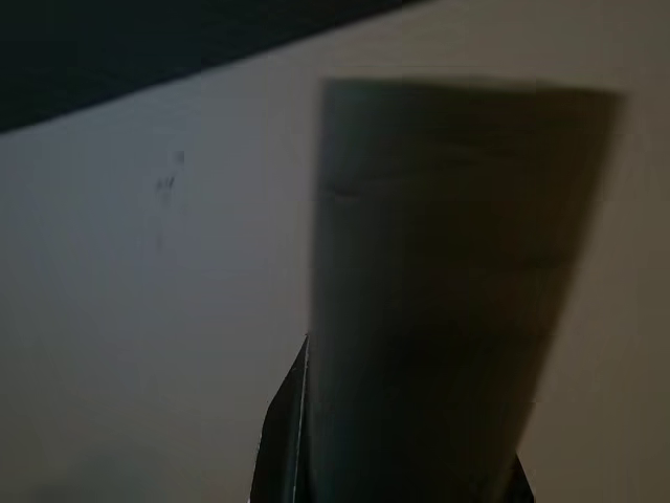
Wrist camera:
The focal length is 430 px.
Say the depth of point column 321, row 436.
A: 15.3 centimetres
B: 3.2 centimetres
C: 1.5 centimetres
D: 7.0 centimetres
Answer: D: 7.0 centimetres
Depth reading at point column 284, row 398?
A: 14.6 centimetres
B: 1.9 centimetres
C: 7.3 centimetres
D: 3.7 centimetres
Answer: C: 7.3 centimetres
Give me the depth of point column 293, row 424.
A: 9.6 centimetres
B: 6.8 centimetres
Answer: B: 6.8 centimetres
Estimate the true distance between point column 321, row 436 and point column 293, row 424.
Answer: 0.6 centimetres
